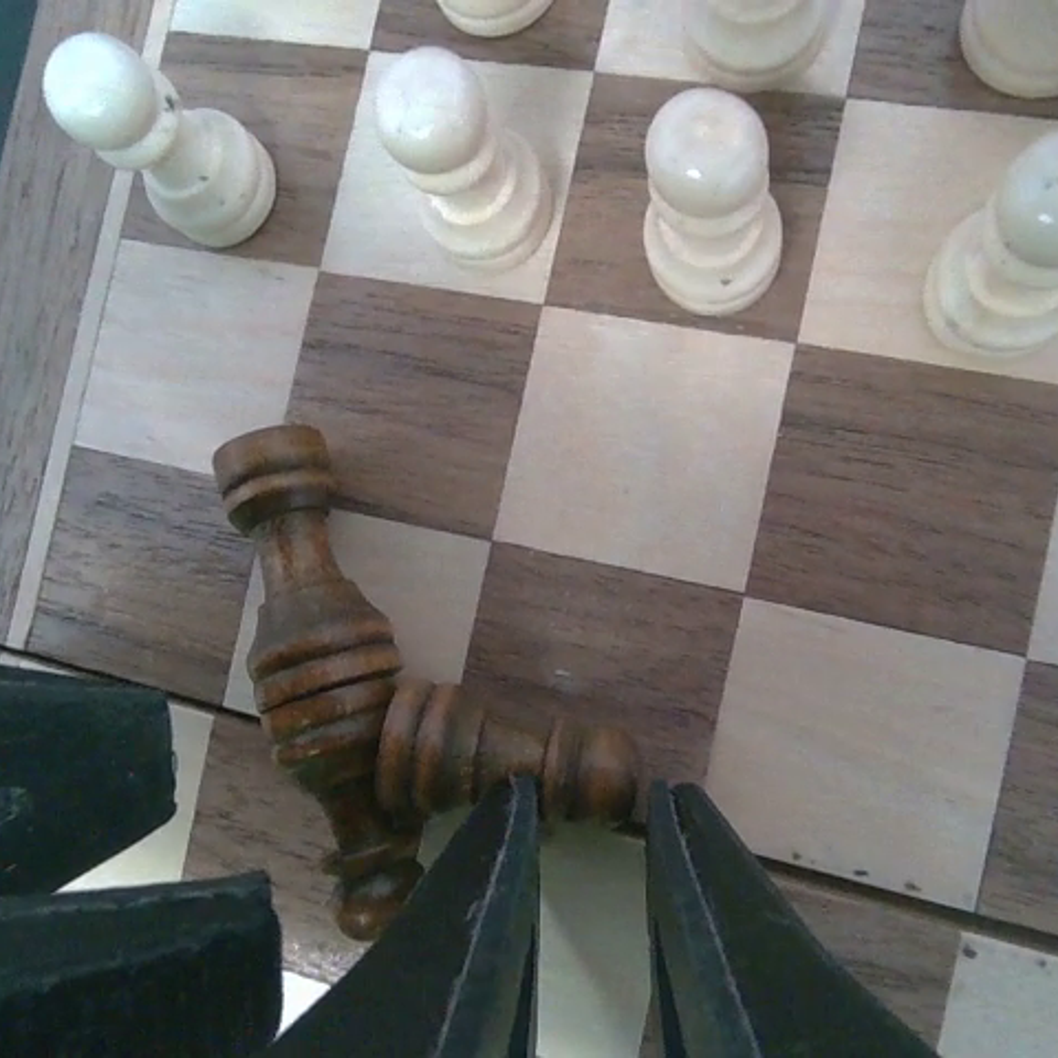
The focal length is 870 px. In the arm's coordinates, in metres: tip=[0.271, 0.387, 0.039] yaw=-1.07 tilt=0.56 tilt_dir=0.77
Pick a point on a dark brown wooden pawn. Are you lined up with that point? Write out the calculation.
Dark brown wooden pawn: pixel (386, 748)
Spot straight below the gripper: (591, 831)
Error right in the picture ≈ -0.021 m
Error up in the picture ≈ 0.010 m
Picture right, in the arm's axes = (cos(yaw), sin(yaw)) = (cos(-1.07), sin(-1.07)) = (0.480, -0.877)
Picture up, in the arm's axes = (-sin(yaw), cos(yaw)) = (0.877, 0.480)
Move = error right × picture right + error up × picture up = -0.021 × (0.480, -0.877) + 0.010 × (0.877, 0.480) = (-0.001, 0.023) m
New position = tip + move = (0.271, 0.387) + (-0.001, 0.023) = (0.270, 0.410) m
Distance to move = √((-0.001)² + 0.023²) = 0.023 m
Lined up (within 0.02 m)? 0.023 ≥ 0.02, so no
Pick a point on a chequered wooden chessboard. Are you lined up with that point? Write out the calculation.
Chequered wooden chessboard: pixel (924, 600)
Spot straight below the gripper: (591, 831)
Error right in the picture ≈ 0.036 m
Error up in the picture ≈ 0.025 m
Picture right, in the arm's axes = (cos(yaw), sin(yaw)) = (cos(-1.07), sin(-1.07)) = (0.480, -0.877)
Picture up, in the arm's axes = (-sin(yaw), cos(yaw)) = (0.877, 0.480)
Move = error right × picture right + error up × picture up = 0.036 × (0.480, -0.877) + 0.025 × (0.877, 0.480) = (0.039, -0.020) m
New position = tip + move = (0.271, 0.387) + (0.039, -0.020) = (0.310, 0.367) m
Distance to move = √(0.039² + (-0.020)²) = 0.044 m
Lined up (within 0.02 m)? 0.044 ≥ 0.02, so no
